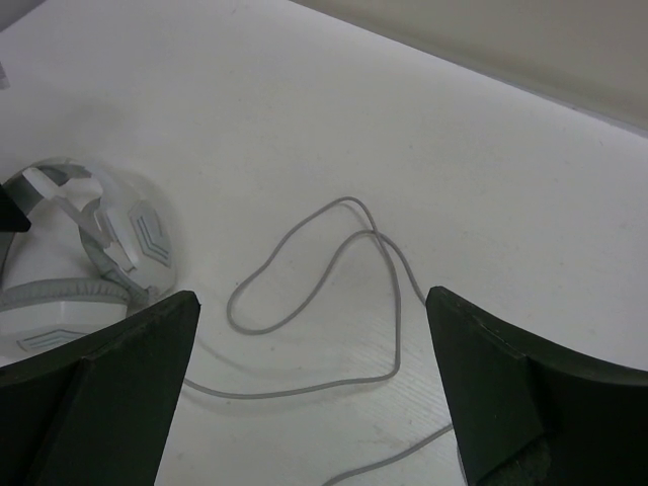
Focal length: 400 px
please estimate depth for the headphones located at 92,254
35.7 centimeters
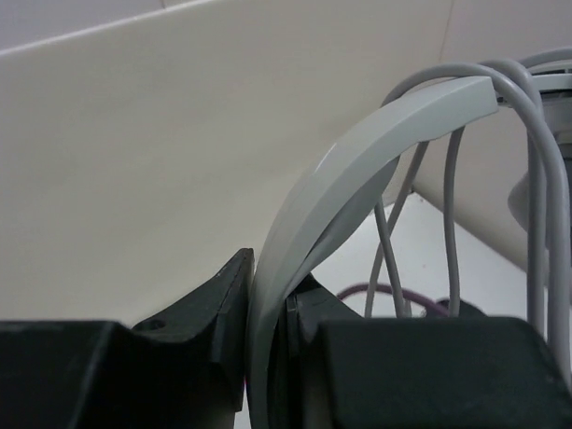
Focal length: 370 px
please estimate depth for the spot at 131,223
60.2 centimeters
